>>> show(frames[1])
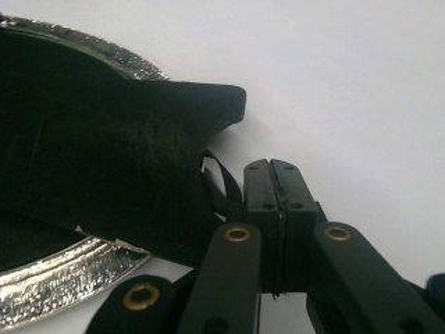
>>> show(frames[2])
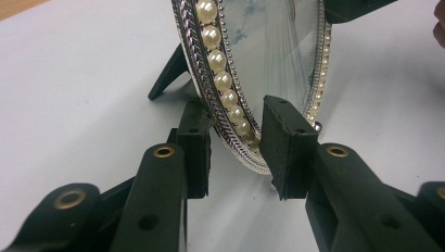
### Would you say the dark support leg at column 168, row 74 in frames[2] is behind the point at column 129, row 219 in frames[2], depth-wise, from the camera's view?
yes

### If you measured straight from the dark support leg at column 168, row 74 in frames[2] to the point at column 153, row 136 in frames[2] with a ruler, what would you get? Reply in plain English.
The segment joining the dark support leg at column 168, row 74 in frames[2] and the point at column 153, row 136 in frames[2] has a length of 4.9 cm.

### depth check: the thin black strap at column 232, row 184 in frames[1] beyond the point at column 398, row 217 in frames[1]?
no

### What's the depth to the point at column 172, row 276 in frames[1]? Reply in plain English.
Along the camera's viewing axis, the point at column 172, row 276 in frames[1] is 8.6 cm out.

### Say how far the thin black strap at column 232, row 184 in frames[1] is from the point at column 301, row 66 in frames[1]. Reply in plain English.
A straight line from the thin black strap at column 232, row 184 in frames[1] to the point at column 301, row 66 in frames[1] would be 8.9 cm long.

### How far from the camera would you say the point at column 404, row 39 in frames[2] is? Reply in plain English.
The image puts the point at column 404, row 39 in frames[2] at a depth of 27.1 cm.

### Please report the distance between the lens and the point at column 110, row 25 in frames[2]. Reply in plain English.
The camera depth at the point at column 110, row 25 in frames[2] is 25.7 cm.

